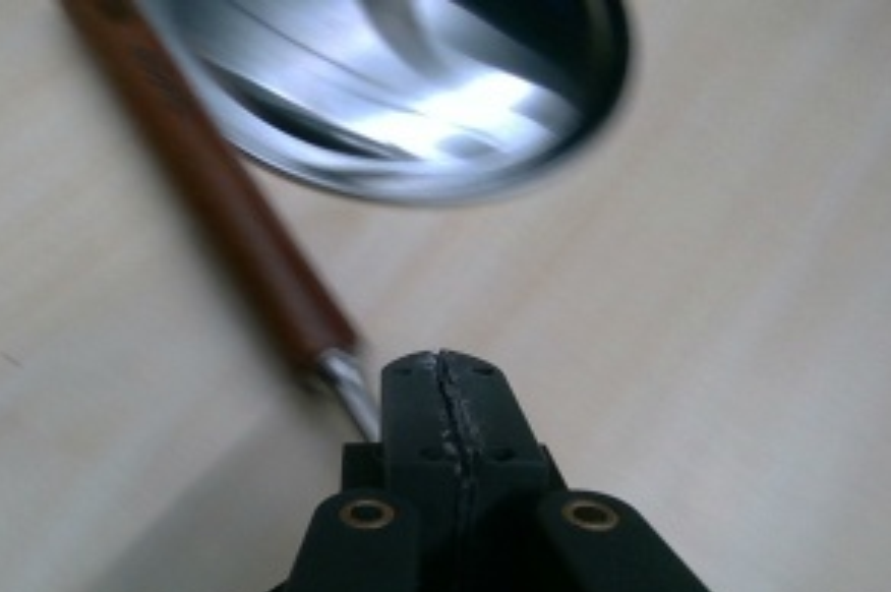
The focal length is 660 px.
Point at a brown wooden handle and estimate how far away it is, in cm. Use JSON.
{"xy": [303, 315], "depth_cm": 14.2}
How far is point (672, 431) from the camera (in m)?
0.16
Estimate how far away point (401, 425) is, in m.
0.08
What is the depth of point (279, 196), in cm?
16.8
